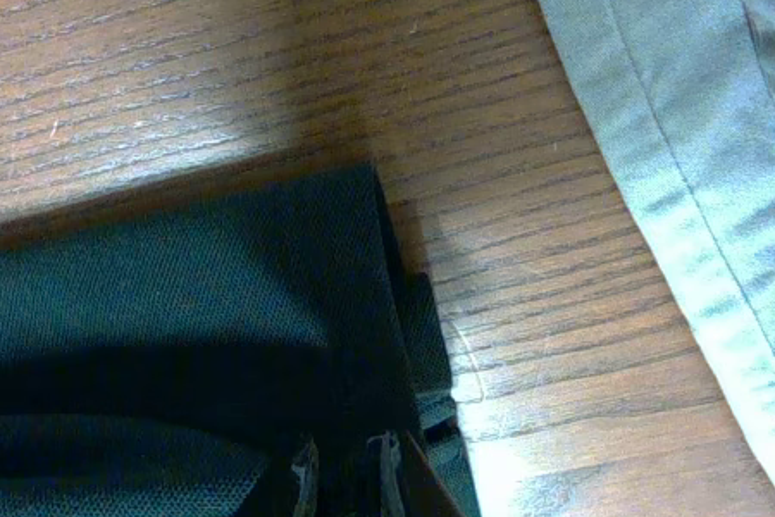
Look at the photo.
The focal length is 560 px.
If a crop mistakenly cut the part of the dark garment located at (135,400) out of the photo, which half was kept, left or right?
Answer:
right
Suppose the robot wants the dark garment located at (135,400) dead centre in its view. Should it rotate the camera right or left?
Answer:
left
